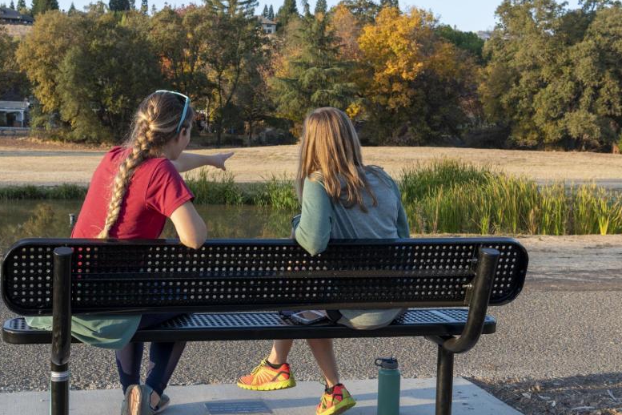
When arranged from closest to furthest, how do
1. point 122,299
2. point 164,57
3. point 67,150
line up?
point 122,299
point 67,150
point 164,57

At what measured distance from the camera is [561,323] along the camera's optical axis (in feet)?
22.4

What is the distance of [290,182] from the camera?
23752 millimetres

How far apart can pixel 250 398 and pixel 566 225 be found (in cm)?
1215

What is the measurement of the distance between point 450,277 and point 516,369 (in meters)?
1.89

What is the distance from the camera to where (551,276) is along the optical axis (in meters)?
9.22

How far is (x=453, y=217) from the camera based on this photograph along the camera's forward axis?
15.5m

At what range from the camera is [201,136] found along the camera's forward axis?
6560cm

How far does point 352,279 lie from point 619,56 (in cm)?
5819

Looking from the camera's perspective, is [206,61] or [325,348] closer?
[325,348]

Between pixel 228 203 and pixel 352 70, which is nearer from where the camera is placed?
pixel 228 203

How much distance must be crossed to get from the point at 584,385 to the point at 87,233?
3124 millimetres

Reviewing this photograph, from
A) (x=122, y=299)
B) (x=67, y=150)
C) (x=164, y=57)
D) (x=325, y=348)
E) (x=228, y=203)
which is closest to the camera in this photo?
(x=122, y=299)

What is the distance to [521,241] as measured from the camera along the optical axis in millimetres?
12752

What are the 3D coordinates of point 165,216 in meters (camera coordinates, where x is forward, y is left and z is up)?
(3.69, 0.64, -0.04)

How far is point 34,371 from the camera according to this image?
16.6 feet

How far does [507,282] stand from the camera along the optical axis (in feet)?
12.8

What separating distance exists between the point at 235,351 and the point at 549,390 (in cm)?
205

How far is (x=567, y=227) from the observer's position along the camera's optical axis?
15.5 meters

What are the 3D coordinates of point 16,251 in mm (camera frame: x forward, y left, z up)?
(3270, 1147, -170)

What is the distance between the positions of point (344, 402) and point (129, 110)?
57.4 m

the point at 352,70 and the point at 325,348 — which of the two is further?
the point at 352,70

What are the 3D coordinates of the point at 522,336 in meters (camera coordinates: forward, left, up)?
(6.31, -1.60, -0.97)
